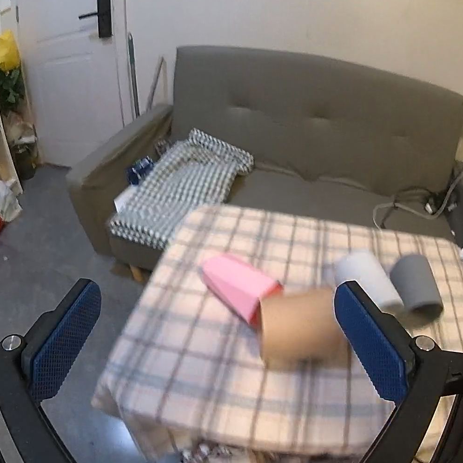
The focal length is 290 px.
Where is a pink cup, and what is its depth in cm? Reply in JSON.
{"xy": [241, 287], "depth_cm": 31.9}
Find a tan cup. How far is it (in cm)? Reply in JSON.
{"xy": [297, 329], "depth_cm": 25.5}
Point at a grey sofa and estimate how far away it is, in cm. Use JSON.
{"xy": [320, 129], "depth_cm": 93.9}
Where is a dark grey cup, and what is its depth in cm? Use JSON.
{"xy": [416, 287], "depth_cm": 29.5}
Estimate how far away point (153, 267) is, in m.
0.86
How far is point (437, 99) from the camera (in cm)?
74.0
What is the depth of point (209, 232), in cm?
47.6
